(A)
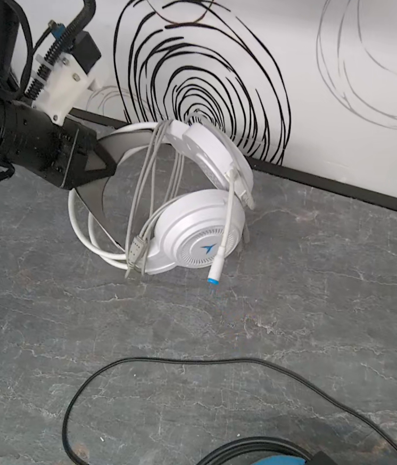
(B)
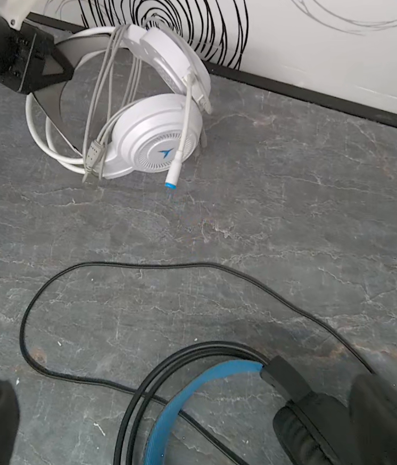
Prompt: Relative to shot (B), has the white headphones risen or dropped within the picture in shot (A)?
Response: dropped

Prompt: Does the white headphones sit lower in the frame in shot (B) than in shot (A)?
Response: no

